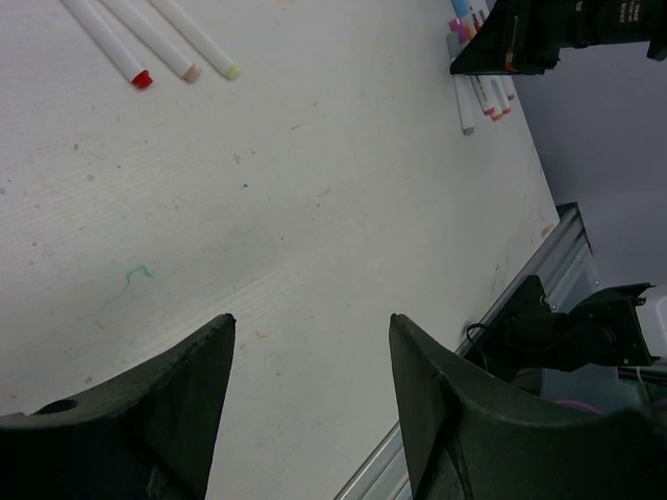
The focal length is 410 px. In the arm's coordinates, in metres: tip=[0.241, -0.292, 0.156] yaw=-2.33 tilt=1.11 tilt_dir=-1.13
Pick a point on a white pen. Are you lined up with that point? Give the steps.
White pen: at (136, 26)
Going straight down, the gripper lands at: (190, 317)
Error right in the picture ≈ -0.048 m
Error up in the picture ≈ 0.184 m
Picture right, in the arm's axes = (cos(yaw), sin(yaw)) = (cos(-2.33), sin(-2.33)) = (-0.688, -0.725)
Picture up, in the arm's axes = (-sin(yaw), cos(yaw)) = (0.725, -0.688)
Move = error right × picture right + error up × picture up = -0.048 × (-0.688, -0.725) + 0.184 × (0.725, -0.688) = (0.166, -0.092) m
Goal = tip + move = (0.241, -0.292) + (0.166, -0.092) = (0.407, -0.384) m
Distance to move = √(0.166² + (-0.092)²) = 0.190 m
Lined up (within 0.02 m)? 0.190 ≥ 0.02, so no
